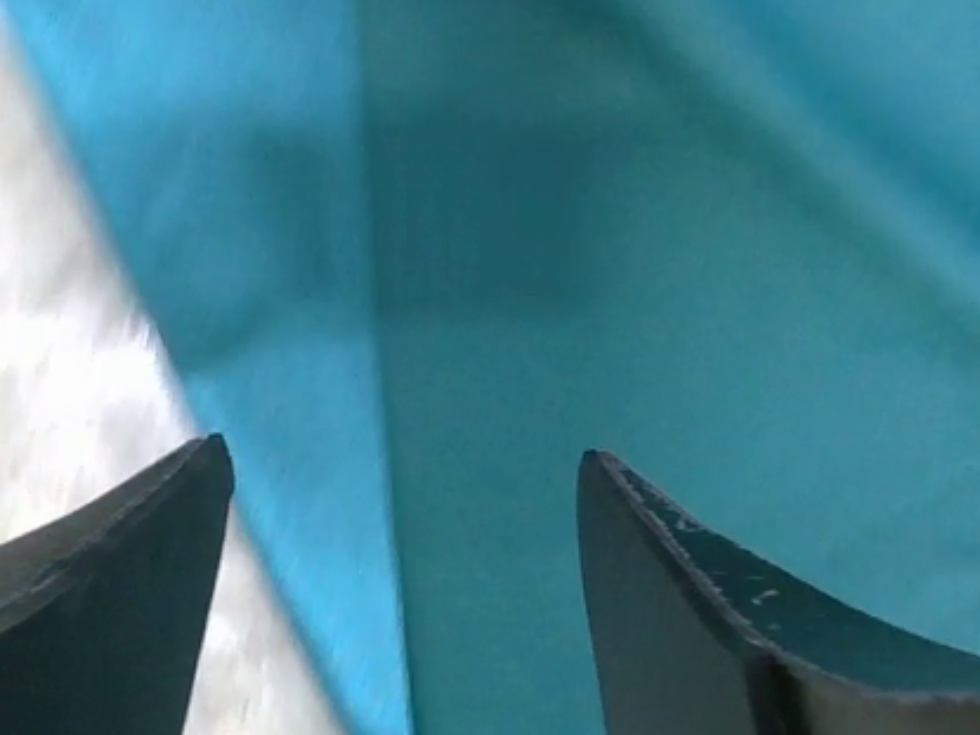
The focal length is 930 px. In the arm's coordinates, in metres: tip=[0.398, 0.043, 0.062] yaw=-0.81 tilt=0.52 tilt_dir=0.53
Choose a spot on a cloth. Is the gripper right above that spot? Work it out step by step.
Cloth: pixel (728, 138)
Spot straight below the gripper: (381, 356)
Error right in the picture ~ 0.070 m
Error up in the picture ~ 0.045 m
Picture right, in the arm's axes = (cos(yaw), sin(yaw)) = (cos(-0.81), sin(-0.81)) = (0.689, -0.724)
Picture up, in the arm's axes = (-sin(yaw), cos(yaw)) = (0.724, 0.689)
Move = error right * picture right + error up * picture up = 0.070 * (0.689, -0.724) + 0.045 * (0.724, 0.689) = (0.081, -0.020) m
Target = tip + move = (0.398, 0.043) + (0.081, -0.020) = (0.479, 0.023) m
Distance to move = sqrt(0.081**2 + (-0.020)**2) = 0.083 m
Lined up (within 0.02 m)? 0.083 >= 0.02, so no
